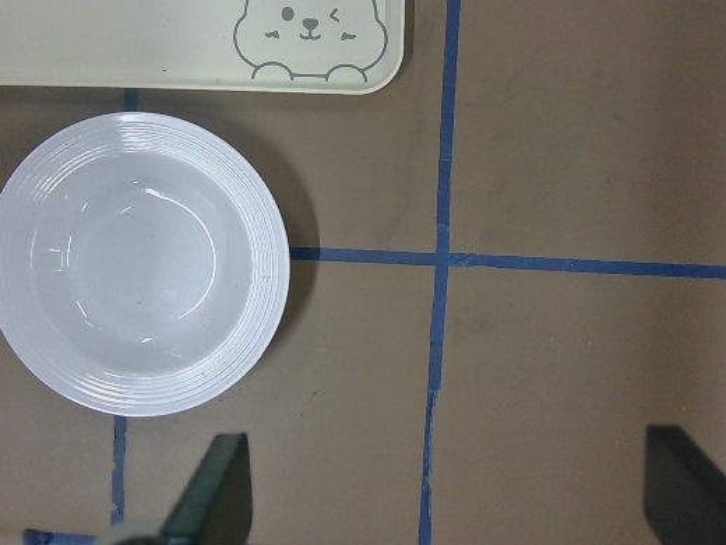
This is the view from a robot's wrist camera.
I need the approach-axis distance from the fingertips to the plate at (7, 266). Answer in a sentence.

In the pointing direction, the distance still to close between the jaws and the plate at (7, 266) is 31.5 cm.

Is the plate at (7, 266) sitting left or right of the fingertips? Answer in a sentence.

Relative to the end effector, the plate at (7, 266) falls on the left.

